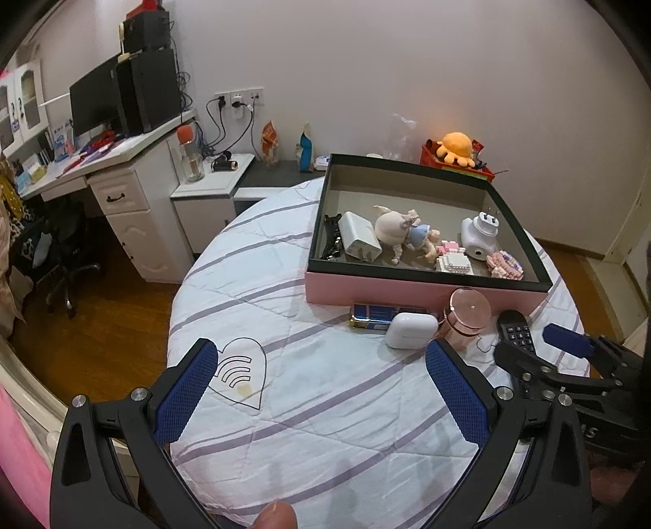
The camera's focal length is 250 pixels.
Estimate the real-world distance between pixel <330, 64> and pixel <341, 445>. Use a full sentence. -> The distance from pixel <330, 64> to pixel <341, 445> is 123.0 centimetres.
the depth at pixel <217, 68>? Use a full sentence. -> The picture puts pixel <217, 68> at a depth of 83.2 centimetres.
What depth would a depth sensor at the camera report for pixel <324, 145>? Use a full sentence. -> The camera sees pixel <324, 145> at a depth of 113.4 centimetres.
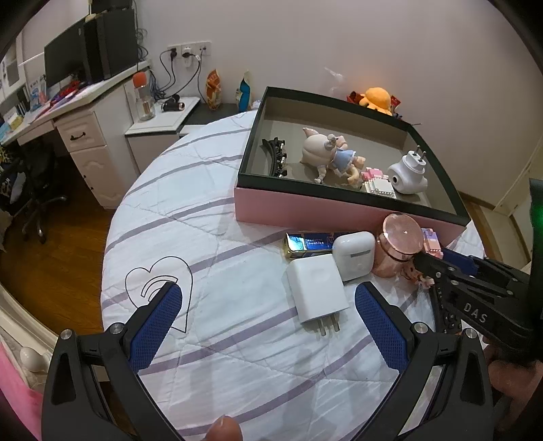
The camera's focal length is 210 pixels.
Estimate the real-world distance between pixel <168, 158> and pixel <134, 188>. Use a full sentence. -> The distance from pixel <168, 158> to pixel <134, 188> is 6.4 centimetres.
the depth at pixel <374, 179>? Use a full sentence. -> The picture puts pixel <374, 179> at a depth of 22.1 centimetres.
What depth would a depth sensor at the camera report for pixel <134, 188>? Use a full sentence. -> The camera sees pixel <134, 188> at a depth of 22.3 centimetres.
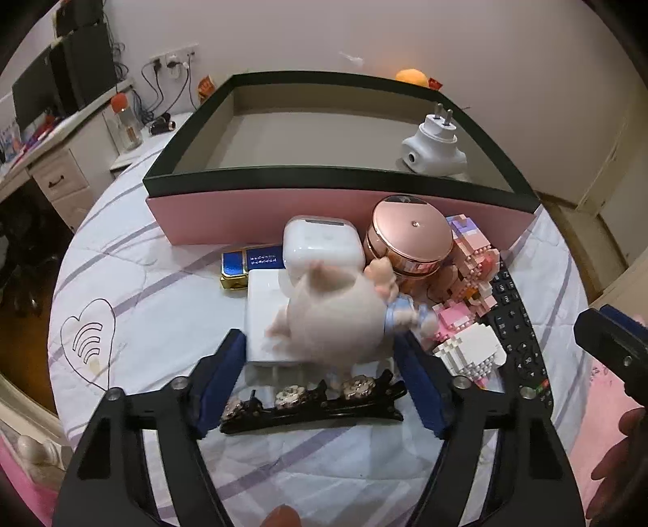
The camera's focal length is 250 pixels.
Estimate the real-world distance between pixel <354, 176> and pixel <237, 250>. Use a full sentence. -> The distance from pixel <354, 176> to pixel <237, 250> is 9.0 centimetres.
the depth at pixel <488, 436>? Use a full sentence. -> The picture puts pixel <488, 436> at a depth of 9.7 centimetres.
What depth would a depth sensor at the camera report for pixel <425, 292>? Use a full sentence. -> The camera sees pixel <425, 292> at a depth of 15.1 centimetres.
